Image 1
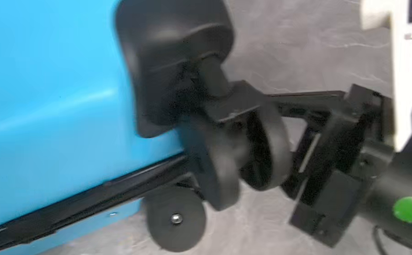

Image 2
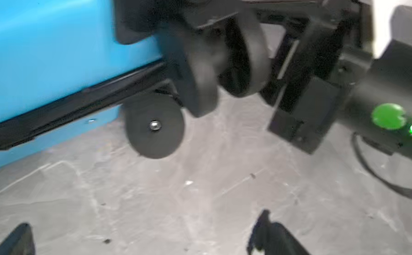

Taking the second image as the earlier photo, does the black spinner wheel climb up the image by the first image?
no
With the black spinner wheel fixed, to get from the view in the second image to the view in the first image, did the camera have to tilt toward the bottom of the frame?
no
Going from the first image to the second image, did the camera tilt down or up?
down
